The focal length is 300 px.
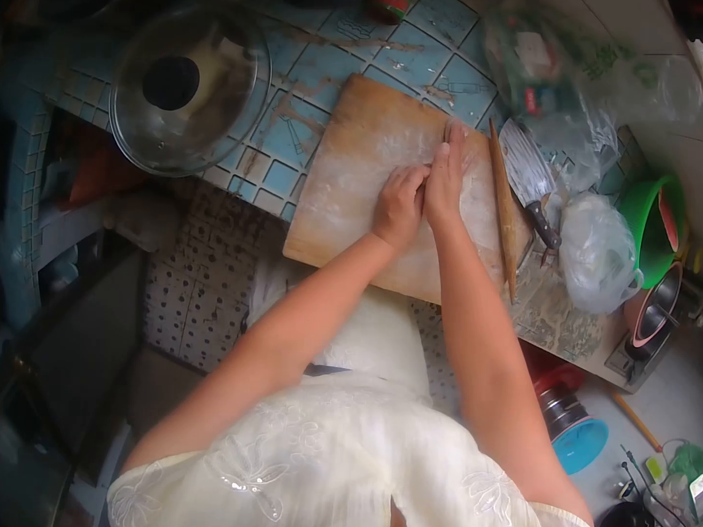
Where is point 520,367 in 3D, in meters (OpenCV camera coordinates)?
(0.191, 0.120, 0.288)

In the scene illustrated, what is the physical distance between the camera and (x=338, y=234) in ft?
1.50

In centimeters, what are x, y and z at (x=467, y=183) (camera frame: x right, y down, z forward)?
(18.0, -12.6, 43.5)

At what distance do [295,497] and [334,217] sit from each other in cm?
37.1

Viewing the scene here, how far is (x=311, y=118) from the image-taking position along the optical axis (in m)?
0.41

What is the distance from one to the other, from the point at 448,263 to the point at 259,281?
460 mm

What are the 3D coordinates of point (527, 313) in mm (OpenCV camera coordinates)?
(392, 112, 583)

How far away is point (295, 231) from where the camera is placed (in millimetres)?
452

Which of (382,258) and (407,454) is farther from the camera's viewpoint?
(382,258)

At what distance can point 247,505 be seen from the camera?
134 millimetres

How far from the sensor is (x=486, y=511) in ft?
0.49

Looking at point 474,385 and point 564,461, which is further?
point 564,461

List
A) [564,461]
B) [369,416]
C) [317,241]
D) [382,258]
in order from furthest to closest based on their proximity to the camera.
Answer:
[564,461], [317,241], [382,258], [369,416]

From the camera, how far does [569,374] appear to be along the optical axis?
114.4cm

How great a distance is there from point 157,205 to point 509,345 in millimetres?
1209

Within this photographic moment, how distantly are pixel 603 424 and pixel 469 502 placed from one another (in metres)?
1.60

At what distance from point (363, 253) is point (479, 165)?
0.24m

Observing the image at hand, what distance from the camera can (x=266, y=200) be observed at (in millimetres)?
456

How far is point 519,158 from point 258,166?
425mm

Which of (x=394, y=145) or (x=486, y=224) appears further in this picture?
(x=486, y=224)

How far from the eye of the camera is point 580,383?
44.62 inches

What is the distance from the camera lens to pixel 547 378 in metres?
1.18

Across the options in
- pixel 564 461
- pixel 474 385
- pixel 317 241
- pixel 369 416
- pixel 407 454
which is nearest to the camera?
pixel 407 454
